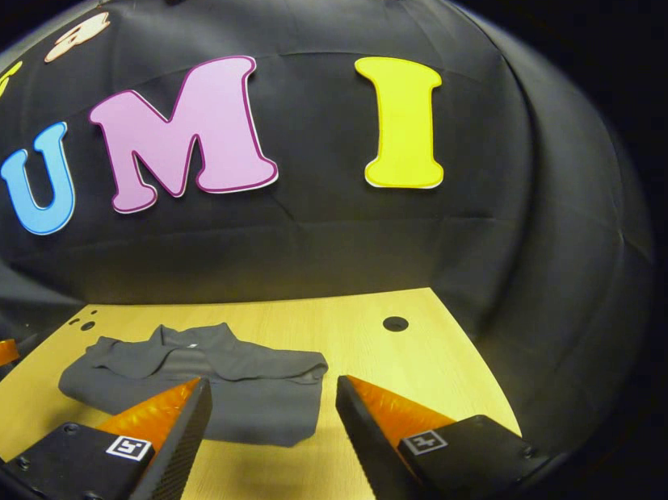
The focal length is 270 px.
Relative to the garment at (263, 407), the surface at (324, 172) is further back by 156 millimetres.
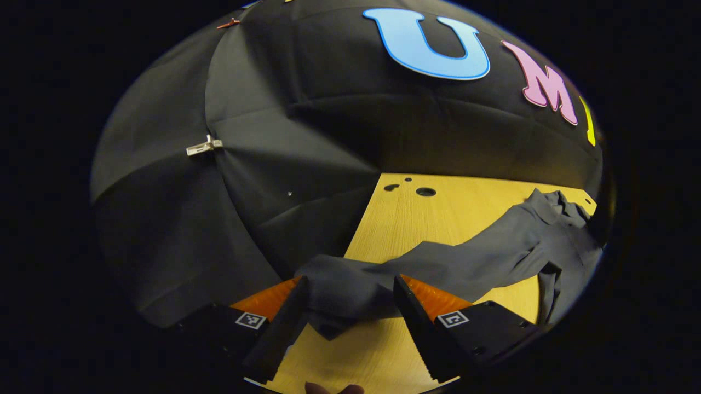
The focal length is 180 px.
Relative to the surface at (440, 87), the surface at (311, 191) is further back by 215 millimetres.
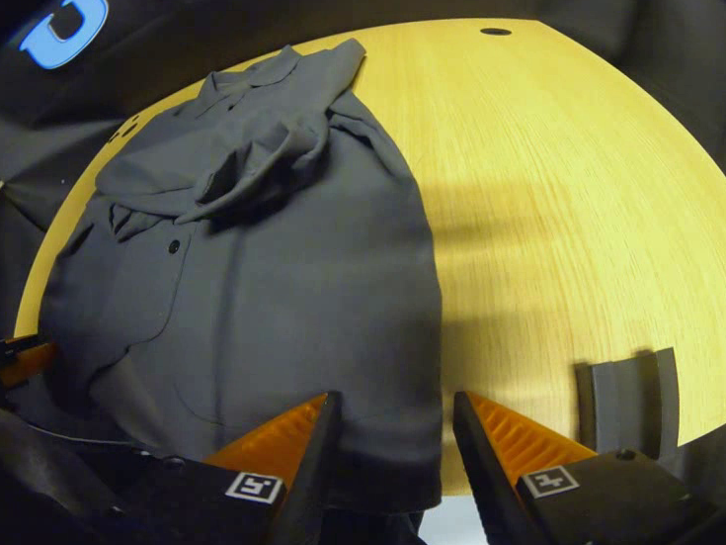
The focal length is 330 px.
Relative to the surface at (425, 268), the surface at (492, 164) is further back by 27 millimetres.
